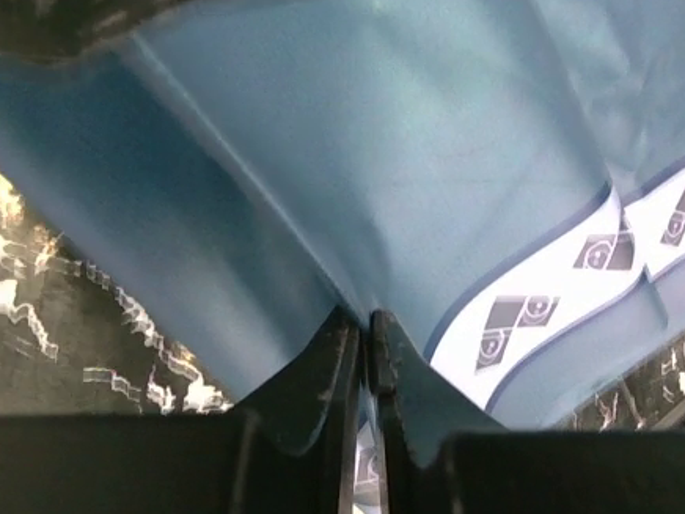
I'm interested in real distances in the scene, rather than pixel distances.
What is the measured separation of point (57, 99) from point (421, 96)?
10.3cm

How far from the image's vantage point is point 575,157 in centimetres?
22.5

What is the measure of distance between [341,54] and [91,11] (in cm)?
11.7

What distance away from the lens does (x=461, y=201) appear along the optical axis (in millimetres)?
208

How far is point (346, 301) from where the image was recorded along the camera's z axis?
20.7 cm

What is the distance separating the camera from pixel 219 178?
0.178 metres

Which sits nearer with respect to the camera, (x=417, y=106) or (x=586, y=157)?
(x=417, y=106)

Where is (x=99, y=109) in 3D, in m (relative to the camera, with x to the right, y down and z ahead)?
(-0.063, -0.038, 0.161)

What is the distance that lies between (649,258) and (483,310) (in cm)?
9.6

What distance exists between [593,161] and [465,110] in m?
0.068

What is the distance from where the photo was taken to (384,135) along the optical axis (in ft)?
0.621

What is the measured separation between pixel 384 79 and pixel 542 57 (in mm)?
63

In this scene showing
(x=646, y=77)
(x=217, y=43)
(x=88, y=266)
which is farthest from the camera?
(x=646, y=77)

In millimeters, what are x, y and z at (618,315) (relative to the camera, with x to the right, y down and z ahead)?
(122, 26, 265)

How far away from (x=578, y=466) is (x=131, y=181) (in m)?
0.158

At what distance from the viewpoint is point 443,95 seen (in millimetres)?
193

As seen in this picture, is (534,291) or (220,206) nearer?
(220,206)

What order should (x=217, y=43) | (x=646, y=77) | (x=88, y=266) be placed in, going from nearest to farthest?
(x=217, y=43) → (x=88, y=266) → (x=646, y=77)

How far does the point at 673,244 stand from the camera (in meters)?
0.272

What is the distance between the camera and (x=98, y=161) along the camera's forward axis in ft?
0.544

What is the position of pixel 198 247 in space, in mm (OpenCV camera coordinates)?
(-43, -3, 185)

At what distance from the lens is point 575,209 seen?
231 mm

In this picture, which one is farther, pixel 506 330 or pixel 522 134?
pixel 506 330
